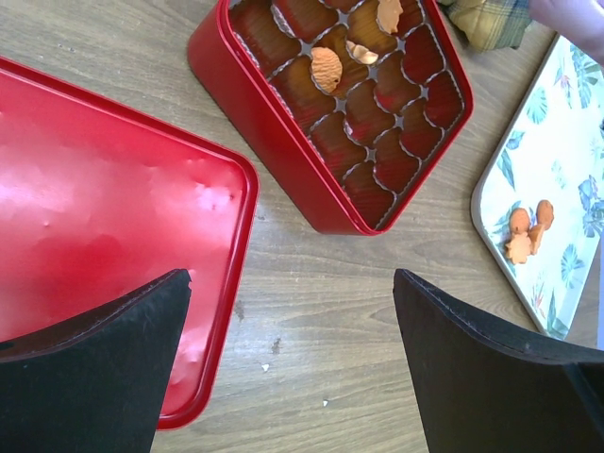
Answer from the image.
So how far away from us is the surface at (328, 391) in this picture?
Around 31.4 cm
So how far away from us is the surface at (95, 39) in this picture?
Around 21.6 cm
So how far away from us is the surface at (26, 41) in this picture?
Around 19.8 cm
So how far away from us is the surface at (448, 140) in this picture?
Around 31.9 cm
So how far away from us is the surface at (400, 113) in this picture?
Around 30.6 cm
